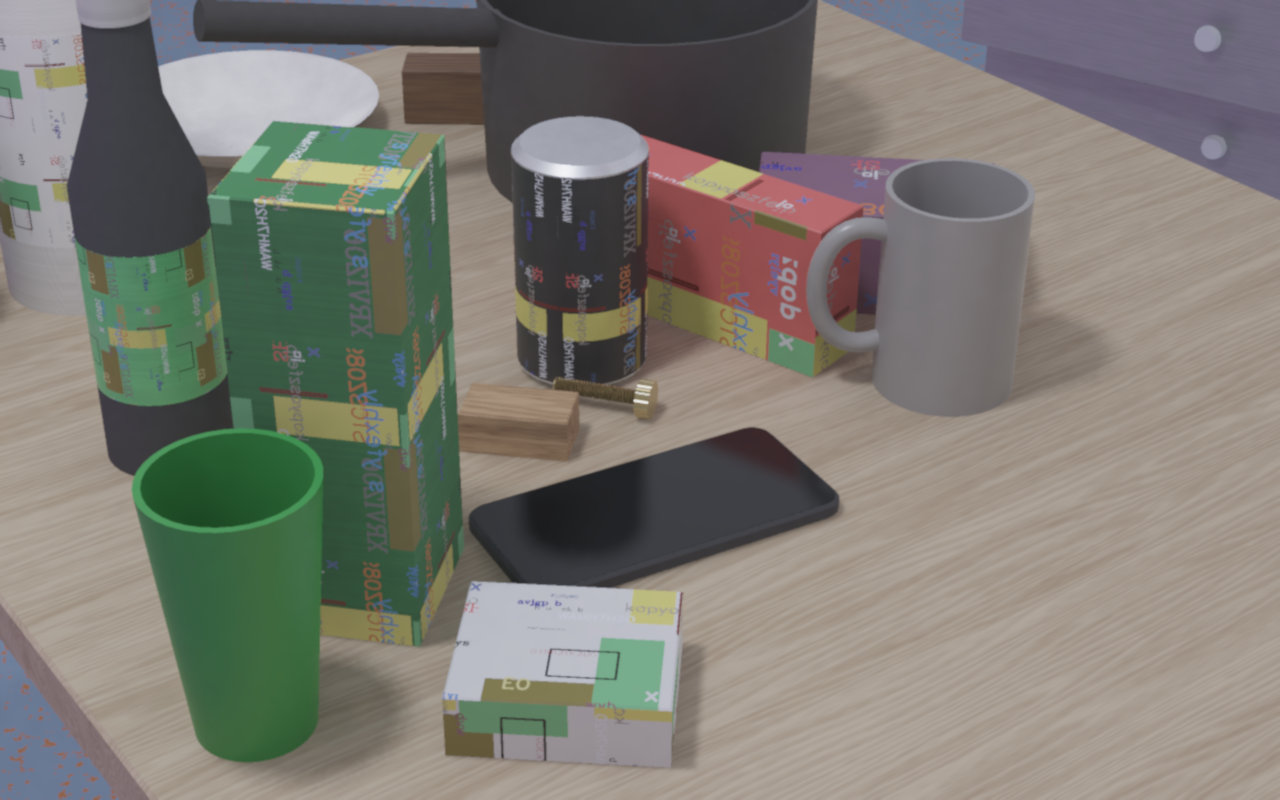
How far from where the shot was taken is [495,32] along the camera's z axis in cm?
113.6

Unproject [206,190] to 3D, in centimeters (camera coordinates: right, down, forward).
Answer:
(-19.2, -9.3, 89.3)

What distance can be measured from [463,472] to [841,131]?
0.449 m

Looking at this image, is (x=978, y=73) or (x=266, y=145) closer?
(x=266, y=145)

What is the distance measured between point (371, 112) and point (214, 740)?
22.34 inches

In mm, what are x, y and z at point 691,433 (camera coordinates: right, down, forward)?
(25, 16, 972)

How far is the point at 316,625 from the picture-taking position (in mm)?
758

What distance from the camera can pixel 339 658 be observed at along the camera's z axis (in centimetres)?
82.3

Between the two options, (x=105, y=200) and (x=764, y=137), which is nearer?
(x=105, y=200)

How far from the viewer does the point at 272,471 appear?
2.499ft

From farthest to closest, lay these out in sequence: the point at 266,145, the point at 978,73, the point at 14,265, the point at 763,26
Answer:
the point at 978,73 → the point at 763,26 → the point at 14,265 → the point at 266,145

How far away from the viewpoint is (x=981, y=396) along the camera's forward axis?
98.4 centimetres

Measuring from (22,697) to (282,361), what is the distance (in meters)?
1.147

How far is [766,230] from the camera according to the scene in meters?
0.996

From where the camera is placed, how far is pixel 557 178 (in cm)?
94.3

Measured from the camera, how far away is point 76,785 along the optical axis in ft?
5.588

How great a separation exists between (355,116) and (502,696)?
0.586 meters
